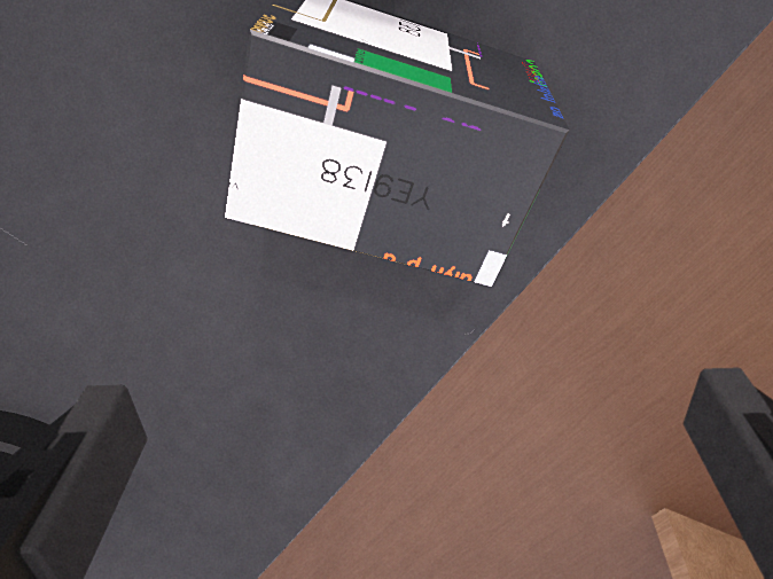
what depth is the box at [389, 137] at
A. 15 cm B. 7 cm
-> A
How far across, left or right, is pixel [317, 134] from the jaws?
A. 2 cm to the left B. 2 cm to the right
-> A
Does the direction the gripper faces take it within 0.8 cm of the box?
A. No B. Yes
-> A
